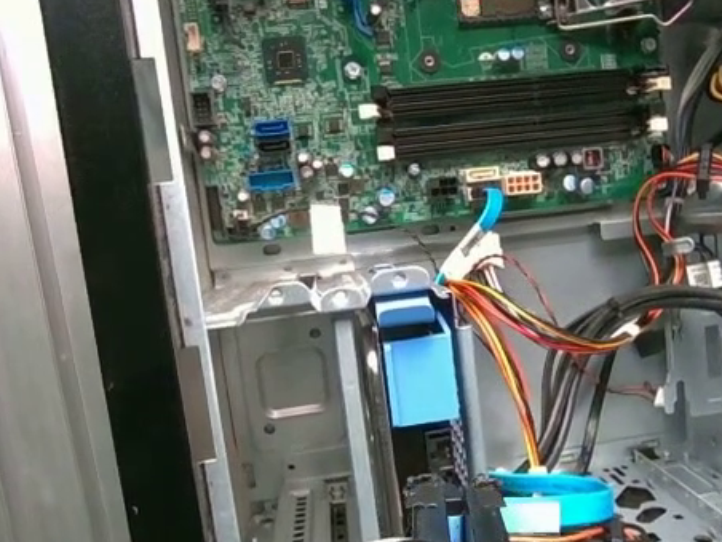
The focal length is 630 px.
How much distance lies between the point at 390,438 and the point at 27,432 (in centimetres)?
24.3

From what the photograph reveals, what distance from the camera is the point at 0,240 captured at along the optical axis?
34.0 cm

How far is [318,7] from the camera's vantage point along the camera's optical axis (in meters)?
0.323

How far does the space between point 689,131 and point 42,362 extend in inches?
14.51

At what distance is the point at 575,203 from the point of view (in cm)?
33.9

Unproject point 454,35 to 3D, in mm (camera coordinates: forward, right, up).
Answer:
(327, 49, 122)

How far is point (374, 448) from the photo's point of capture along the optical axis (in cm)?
20.3

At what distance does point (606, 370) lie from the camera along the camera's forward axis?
35.7cm

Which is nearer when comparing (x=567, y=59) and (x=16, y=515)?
(x=567, y=59)

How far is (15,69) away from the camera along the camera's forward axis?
33.4 cm

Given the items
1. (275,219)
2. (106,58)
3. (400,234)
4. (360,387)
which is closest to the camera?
(106,58)

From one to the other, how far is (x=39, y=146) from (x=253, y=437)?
0.621 feet

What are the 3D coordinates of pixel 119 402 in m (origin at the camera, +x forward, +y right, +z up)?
(0.170, -0.064, -0.035)

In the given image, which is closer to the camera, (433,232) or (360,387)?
(360,387)

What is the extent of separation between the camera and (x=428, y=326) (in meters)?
0.201

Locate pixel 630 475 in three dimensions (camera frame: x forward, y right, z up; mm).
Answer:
(344, 152, -115)

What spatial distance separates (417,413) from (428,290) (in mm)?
38

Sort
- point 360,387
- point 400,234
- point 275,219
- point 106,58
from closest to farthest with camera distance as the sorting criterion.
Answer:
1. point 106,58
2. point 360,387
3. point 275,219
4. point 400,234

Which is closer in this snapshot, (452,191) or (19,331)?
(452,191)

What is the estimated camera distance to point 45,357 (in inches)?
13.65

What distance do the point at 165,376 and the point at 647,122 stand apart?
0.889 ft

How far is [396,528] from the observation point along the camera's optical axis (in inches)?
7.93

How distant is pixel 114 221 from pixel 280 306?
2.00 inches
